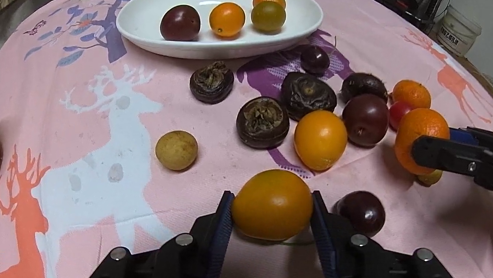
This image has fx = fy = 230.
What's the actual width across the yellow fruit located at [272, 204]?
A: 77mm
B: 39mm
B: 39mm
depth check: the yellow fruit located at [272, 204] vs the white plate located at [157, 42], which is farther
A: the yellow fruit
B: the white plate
B: the white plate
